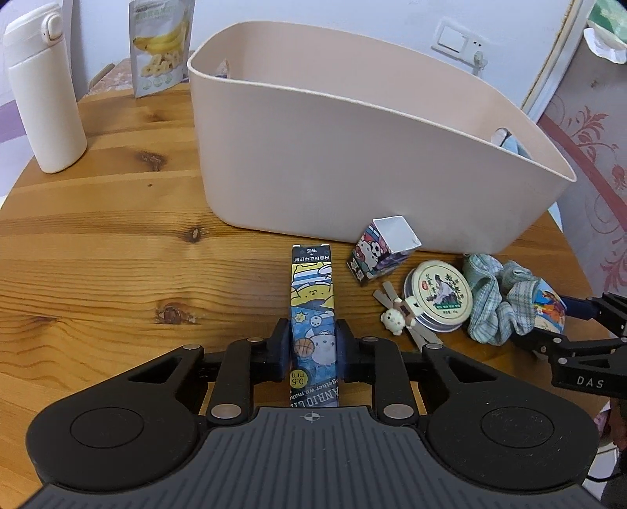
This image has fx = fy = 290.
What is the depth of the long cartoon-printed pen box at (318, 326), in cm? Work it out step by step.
Actual span ~ 2.1 cm
Opposite edges: (290, 326), (335, 326)
Apparent span = 335 - 290 = 45 px
Depth = focal length * actual span / apparent span = 290 * 2.1 / 45 = 13.5 cm
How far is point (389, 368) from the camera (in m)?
0.082
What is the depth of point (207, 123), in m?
0.133
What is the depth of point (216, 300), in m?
0.178
